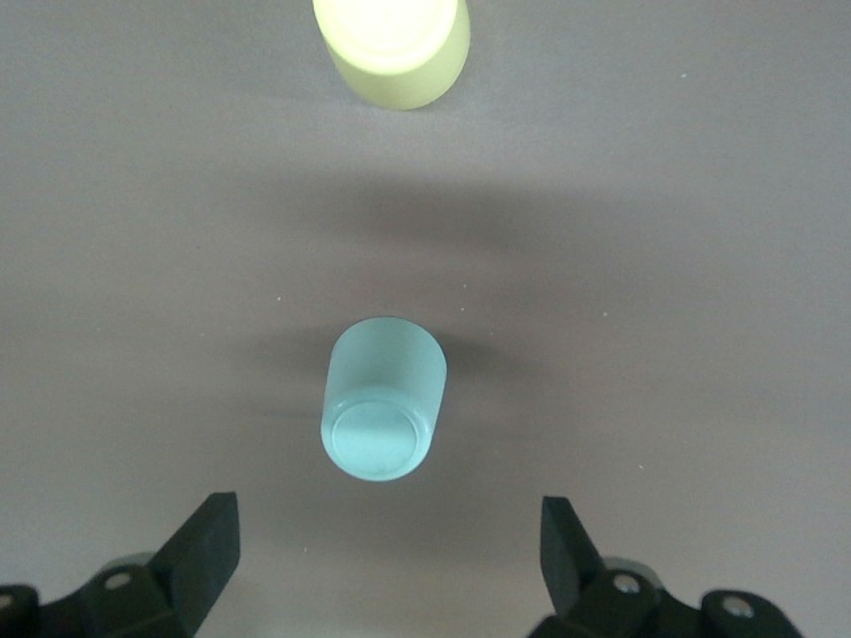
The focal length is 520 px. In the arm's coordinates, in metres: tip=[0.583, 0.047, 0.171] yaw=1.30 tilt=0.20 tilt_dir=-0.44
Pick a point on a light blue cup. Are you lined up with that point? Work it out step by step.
Light blue cup: at (386, 384)
Spot straight below the gripper: (415, 349)
Error right in the picture ≈ -0.013 m
Error up in the picture ≈ -0.003 m
Picture right, in the arm's axes = (cos(yaw), sin(yaw)) = (cos(1.30), sin(1.30)) = (0.267, 0.964)
Picture up, in the arm's axes = (-sin(yaw), cos(yaw)) = (-0.964, 0.267)
Move = error right * picture right + error up * picture up = -0.013 * (0.267, 0.964) + (-0.003) * (-0.964, 0.267) = (-0.001, -0.013) m
New position = tip + move = (0.583, 0.047) + (-0.001, -0.013) = (0.582, 0.034) m
Distance to move = sqrt((-0.001)^2 + (-0.013)^2) = 0.013 m
Lined up (within 0.02 m)? 0.013 < 0.02, so yes
